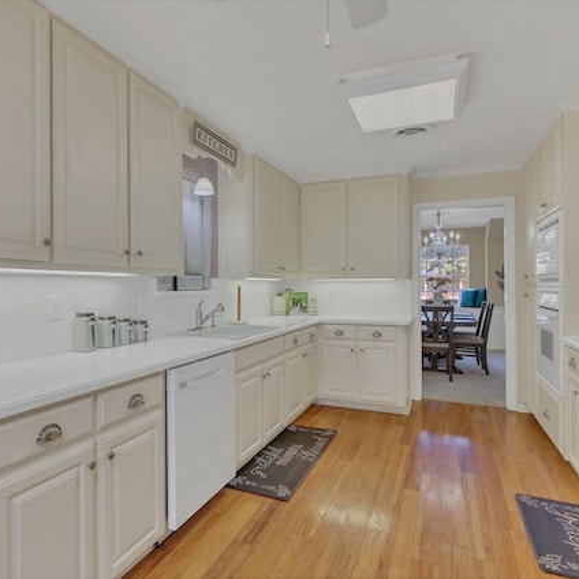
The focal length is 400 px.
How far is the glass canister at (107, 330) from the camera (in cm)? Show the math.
Edges: (105, 316), (105, 348)
Actual span ≈ 17.2 cm
Apparent span = 348 − 316 = 32 px
Distance = focal length × actual span ÷ apparent span = 400 × 17.2 ÷ 32 = 215.0 cm
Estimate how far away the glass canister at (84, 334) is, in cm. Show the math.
Edges: (83, 312), (84, 351)
Actual span ≈ 20.1 cm
Apparent span = √((84 − 83)² + (351 − 312)²) = 39 px
Distance = focal length × actual span ÷ apparent span = 400 × 20.1 ÷ 39 = 206.2 cm
